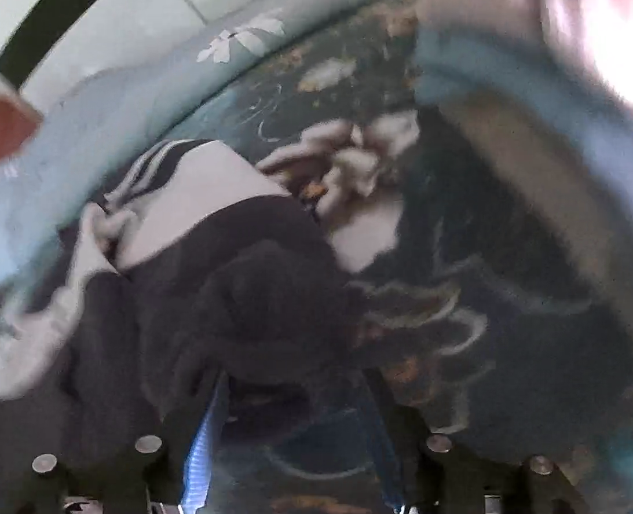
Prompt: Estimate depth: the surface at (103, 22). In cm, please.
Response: 119.2 centimetres or so.

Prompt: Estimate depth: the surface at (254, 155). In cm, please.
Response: 32.8 centimetres or so.

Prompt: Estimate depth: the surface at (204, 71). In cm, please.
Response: 51.9 centimetres or so.

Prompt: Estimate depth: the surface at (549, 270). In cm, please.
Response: 13.0 centimetres or so.

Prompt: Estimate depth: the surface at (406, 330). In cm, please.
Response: 15.0 centimetres or so.

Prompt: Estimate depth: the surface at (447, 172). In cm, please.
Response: 18.9 centimetres or so.

